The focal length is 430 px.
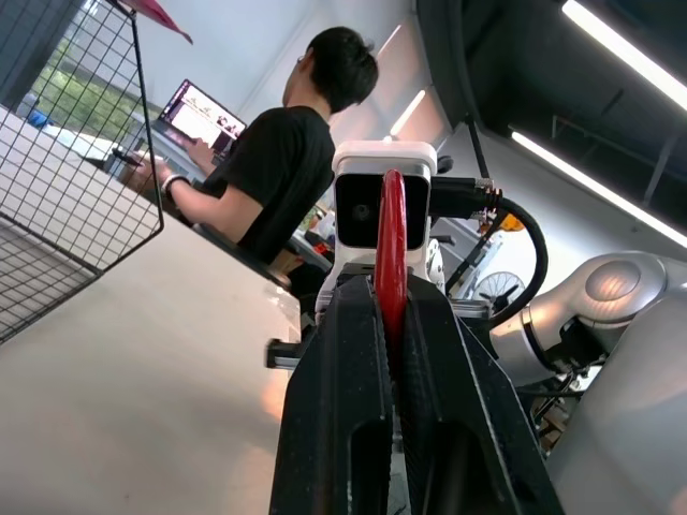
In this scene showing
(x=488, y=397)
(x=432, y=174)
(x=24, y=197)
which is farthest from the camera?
(x=24, y=197)

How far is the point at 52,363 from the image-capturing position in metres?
0.25

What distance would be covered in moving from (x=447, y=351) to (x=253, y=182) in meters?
0.92

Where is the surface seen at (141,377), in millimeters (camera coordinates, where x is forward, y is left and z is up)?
(295, 141, -83)

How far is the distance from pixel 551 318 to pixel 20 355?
354mm

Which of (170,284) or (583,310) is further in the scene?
(170,284)

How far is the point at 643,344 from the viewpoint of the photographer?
0.26m

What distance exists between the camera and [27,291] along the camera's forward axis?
0.956 ft

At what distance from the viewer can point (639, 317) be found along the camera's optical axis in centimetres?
27.5

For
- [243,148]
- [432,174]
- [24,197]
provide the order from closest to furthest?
[432,174] → [24,197] → [243,148]

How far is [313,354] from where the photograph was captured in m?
0.07

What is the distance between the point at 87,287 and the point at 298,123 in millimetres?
724

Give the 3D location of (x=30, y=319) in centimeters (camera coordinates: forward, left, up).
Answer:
(27.2, 20.3, -3.9)

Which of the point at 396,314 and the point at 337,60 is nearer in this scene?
the point at 396,314

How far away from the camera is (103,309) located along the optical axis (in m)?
0.33

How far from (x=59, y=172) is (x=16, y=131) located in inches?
3.49

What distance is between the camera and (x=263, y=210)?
1011 millimetres

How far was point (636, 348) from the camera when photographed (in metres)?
0.27

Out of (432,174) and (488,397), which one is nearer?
(488,397)

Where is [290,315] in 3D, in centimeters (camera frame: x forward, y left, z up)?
(60.4, 7.5, -8.1)

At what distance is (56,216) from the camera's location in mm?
403

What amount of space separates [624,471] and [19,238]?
465 millimetres
